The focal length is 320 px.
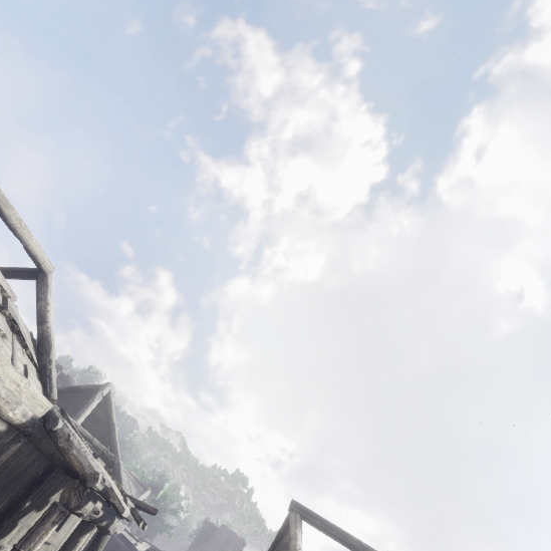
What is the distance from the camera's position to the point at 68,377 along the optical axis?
106ft

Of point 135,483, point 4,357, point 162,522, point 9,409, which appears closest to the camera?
point 4,357

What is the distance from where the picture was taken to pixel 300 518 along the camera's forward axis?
39.3 feet

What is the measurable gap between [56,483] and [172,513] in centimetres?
3477

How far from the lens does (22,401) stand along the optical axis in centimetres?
799

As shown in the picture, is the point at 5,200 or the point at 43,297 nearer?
the point at 5,200

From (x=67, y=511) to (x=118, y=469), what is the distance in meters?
9.34

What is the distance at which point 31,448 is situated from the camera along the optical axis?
8909 mm

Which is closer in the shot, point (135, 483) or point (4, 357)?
point (4, 357)

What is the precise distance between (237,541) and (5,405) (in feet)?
160

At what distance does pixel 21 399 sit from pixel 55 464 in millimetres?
3527

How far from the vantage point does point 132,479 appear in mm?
29796

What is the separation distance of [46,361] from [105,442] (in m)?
9.43

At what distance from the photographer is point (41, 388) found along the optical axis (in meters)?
8.87

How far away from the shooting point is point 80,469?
8.11 m

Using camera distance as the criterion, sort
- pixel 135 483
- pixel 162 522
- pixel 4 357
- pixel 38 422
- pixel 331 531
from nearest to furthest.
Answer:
pixel 4 357
pixel 38 422
pixel 331 531
pixel 135 483
pixel 162 522

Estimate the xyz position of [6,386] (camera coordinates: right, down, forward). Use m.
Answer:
(-6.08, 2.53, 7.45)

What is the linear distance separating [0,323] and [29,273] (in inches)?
210

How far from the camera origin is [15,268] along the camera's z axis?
38.4 ft

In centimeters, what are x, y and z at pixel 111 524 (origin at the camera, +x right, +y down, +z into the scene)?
(-515, 789, 1027)

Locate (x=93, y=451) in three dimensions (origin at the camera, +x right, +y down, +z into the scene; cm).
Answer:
(-598, 582, 1076)

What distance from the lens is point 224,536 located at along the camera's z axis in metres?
43.3

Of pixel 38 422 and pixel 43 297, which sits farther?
pixel 43 297
